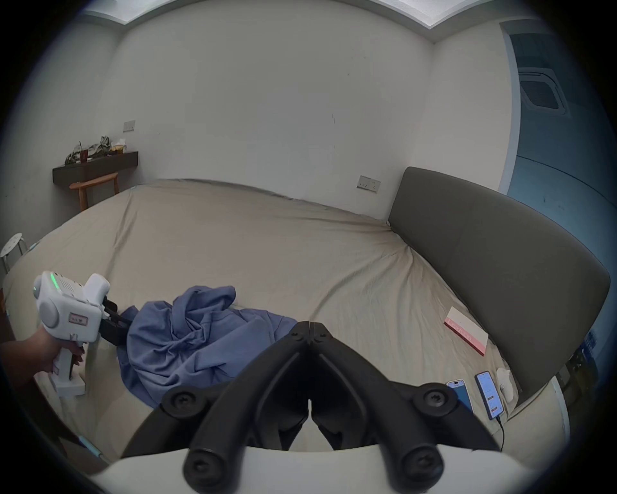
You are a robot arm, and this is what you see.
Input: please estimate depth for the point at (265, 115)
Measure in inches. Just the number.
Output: 40.7
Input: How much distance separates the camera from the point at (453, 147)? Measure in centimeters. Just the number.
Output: 78.5
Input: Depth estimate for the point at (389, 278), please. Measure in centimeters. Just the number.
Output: 65.5
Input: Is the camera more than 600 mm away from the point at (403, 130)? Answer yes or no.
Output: yes
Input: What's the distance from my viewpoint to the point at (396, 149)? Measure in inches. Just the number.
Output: 46.6
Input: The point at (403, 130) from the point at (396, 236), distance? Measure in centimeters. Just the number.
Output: 84.0
